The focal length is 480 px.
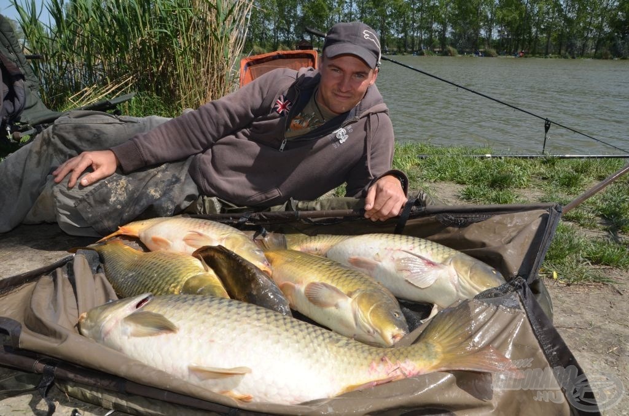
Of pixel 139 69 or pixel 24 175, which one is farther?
pixel 139 69

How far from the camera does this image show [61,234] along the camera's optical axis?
10.4ft

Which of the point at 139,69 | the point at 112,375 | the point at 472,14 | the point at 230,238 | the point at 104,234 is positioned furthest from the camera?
the point at 472,14

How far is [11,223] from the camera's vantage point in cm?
291

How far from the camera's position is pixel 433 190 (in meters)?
4.45

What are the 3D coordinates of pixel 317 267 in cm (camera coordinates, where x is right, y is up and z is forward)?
(1, -26, 209)

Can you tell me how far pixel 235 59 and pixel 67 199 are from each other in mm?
3477

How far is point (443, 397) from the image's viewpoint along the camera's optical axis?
143 centimetres

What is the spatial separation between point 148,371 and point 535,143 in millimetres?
8362

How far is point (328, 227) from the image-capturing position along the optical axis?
2771mm

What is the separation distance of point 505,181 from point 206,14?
3551 millimetres

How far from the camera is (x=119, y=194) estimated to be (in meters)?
2.71

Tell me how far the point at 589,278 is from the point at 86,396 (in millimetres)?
2653

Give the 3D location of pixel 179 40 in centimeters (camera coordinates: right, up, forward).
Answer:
(-145, 180, 517)

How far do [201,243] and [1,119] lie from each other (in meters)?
3.17

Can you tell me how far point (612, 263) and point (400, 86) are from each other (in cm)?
1456

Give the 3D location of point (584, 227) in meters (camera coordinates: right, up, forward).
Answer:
(1.99, -0.15, 3.55)

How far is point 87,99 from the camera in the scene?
5.66 metres

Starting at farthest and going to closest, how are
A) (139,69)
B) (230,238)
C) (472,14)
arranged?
(472,14) → (139,69) → (230,238)

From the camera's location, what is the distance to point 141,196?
274cm

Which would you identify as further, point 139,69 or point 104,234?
point 139,69

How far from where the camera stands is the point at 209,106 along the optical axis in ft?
9.37

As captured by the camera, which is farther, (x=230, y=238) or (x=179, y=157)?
(x=179, y=157)
